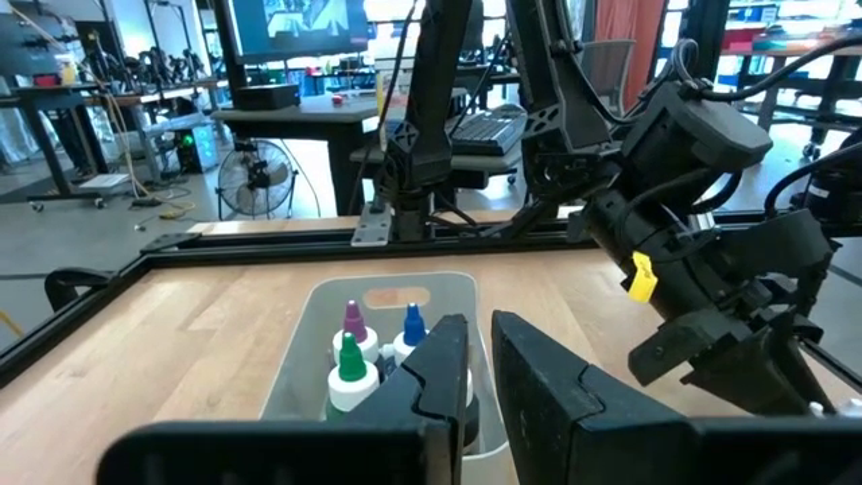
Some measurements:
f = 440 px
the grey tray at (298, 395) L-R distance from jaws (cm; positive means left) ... 10.0
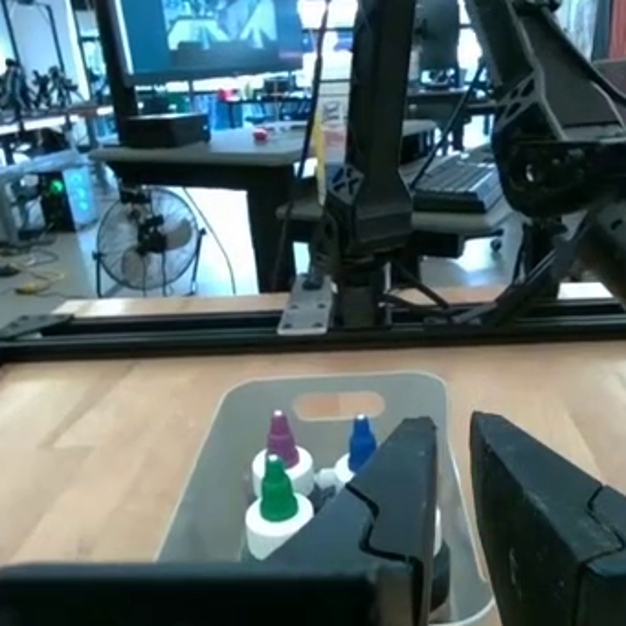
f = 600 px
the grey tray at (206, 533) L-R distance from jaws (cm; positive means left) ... 10.1
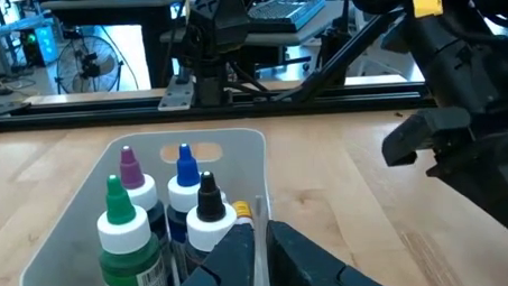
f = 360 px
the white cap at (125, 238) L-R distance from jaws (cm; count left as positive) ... 6.1
